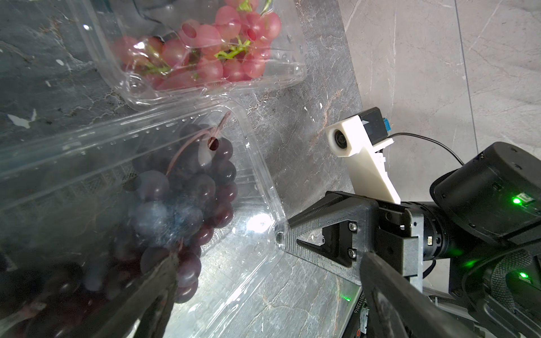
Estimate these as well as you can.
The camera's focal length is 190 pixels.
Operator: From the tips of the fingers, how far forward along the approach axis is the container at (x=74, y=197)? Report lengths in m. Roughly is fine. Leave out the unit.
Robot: 0.04
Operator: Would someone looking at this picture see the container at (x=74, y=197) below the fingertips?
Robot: no
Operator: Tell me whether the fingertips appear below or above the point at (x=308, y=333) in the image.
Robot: above
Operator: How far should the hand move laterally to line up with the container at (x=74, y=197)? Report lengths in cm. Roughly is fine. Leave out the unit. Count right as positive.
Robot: -13
